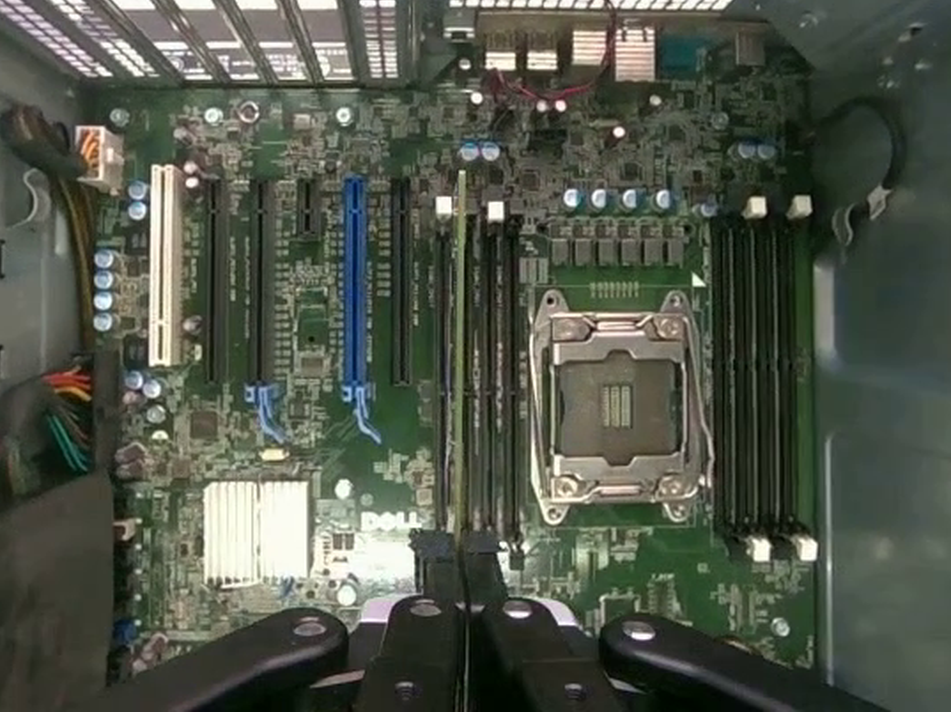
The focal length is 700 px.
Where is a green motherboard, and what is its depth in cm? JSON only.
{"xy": [374, 247], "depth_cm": 31.2}
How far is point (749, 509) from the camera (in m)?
0.307
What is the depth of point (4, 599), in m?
0.208
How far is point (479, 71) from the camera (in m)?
0.314
